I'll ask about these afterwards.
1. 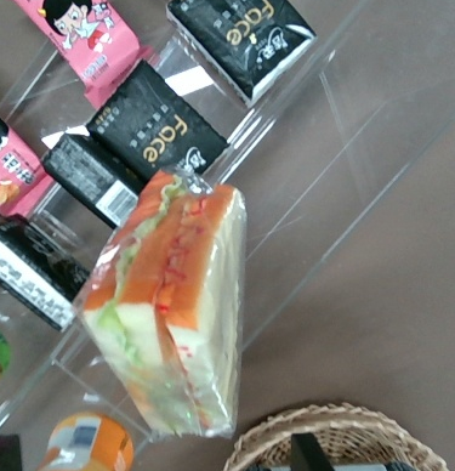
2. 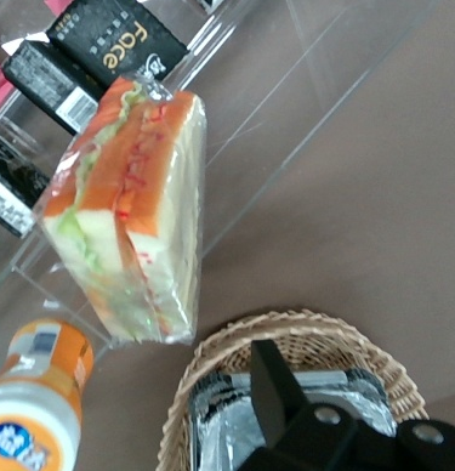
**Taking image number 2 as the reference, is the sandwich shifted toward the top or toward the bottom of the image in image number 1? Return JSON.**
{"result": "toward the bottom"}

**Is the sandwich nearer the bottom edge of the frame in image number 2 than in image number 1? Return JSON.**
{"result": "no"}

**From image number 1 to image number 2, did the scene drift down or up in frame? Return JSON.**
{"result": "up"}

